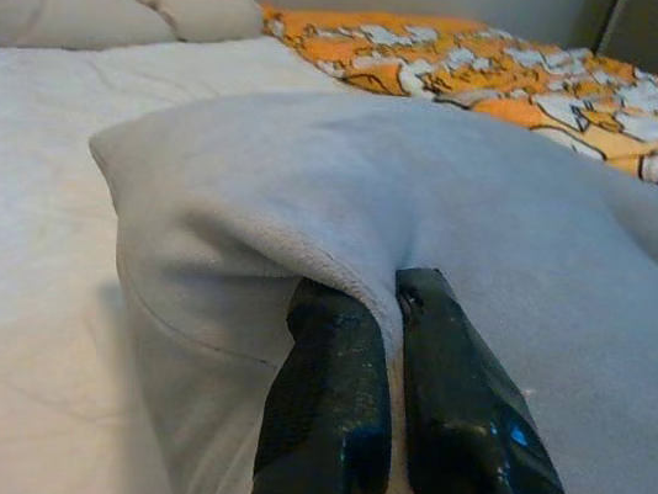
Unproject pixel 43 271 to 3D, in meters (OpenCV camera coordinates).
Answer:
(-0.245, 0.021, 0.437)

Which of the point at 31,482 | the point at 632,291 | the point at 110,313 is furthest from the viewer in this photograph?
the point at 110,313

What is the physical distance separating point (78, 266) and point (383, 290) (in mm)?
435

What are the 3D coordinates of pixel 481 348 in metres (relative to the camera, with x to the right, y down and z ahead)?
(0.022, 0.014, 0.072)

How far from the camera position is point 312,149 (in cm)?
12.8

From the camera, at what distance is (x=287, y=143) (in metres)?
0.14

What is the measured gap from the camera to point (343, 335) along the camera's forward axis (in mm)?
71

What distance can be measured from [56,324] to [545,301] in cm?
38.0

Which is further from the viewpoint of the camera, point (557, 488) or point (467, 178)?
point (467, 178)

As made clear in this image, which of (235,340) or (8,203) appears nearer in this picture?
(235,340)

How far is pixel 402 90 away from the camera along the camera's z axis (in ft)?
3.04

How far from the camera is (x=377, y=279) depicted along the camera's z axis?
81 millimetres

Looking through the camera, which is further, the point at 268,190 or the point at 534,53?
the point at 534,53

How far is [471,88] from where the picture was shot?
36.13 inches

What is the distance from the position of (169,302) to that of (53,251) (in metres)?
0.40

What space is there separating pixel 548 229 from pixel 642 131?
0.83m

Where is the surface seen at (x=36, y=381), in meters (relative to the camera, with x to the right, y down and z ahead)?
(-0.197, 0.091, 0.343)

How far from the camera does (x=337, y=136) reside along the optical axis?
0.465 feet

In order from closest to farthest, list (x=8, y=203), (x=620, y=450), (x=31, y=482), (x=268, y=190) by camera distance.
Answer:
(x=620, y=450)
(x=268, y=190)
(x=31, y=482)
(x=8, y=203)

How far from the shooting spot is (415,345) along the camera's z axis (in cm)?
7.2

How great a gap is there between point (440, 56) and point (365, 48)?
0.19m

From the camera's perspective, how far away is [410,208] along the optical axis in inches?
4.61
